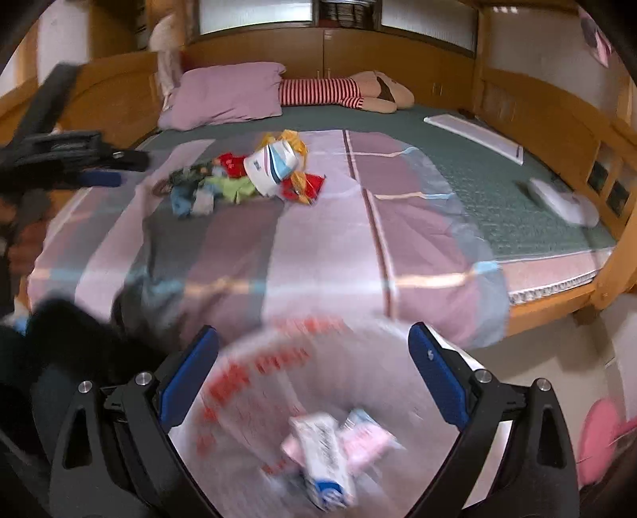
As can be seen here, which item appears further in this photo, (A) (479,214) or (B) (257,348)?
(A) (479,214)

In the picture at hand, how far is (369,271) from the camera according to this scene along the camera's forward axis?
314 millimetres

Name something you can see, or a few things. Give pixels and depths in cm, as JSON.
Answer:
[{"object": "pink pillow", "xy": [227, 96], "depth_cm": 83.2}, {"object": "white trash bag", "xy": [362, 372], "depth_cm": 24.2}, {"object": "pink bag", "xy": [366, 438], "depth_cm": 23.9}, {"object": "striped plush toy", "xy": [342, 93], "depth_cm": 98.9}, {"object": "striped bedspread", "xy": [318, 246], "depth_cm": 34.3}]

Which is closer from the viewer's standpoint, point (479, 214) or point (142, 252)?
point (142, 252)

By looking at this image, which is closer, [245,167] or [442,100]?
[245,167]

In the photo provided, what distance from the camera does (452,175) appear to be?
53.2cm

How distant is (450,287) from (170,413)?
0.331m

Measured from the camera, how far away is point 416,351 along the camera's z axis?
0.333 ft

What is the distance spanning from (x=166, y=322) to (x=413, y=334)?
11.44 inches

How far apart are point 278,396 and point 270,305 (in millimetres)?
108

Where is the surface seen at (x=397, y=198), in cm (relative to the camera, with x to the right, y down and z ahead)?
(15.5, -11.3, 43.5)

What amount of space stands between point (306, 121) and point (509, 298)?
0.846 metres

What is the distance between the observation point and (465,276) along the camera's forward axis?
0.989 feet

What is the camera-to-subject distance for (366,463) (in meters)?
0.223

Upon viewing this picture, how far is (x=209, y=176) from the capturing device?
0.428 m

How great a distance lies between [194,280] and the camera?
0.983 ft

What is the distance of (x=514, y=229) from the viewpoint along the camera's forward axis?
0.389 meters

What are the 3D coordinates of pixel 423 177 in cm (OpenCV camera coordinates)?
(24.2, -18.2, 49.2)
